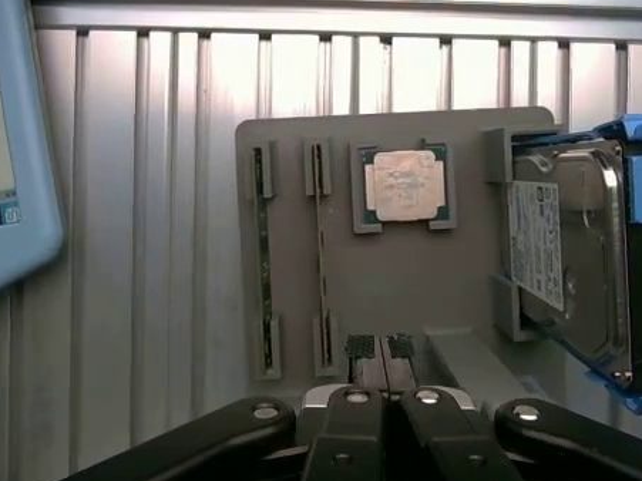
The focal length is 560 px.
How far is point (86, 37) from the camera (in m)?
0.371
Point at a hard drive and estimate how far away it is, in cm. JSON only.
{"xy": [591, 269], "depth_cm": 23.8}
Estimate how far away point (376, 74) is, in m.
0.372
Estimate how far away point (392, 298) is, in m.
0.362
